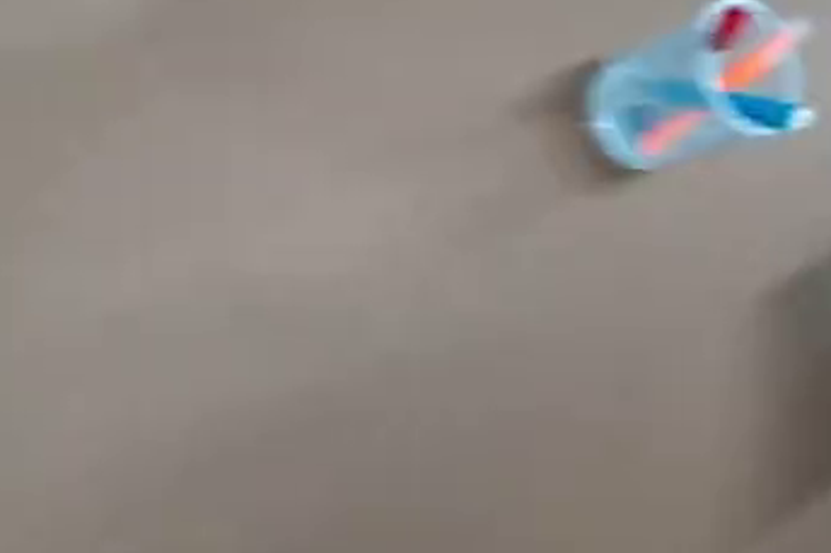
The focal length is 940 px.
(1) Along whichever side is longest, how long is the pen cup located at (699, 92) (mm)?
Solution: Around 145mm
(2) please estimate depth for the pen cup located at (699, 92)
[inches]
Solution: Around 23.6in
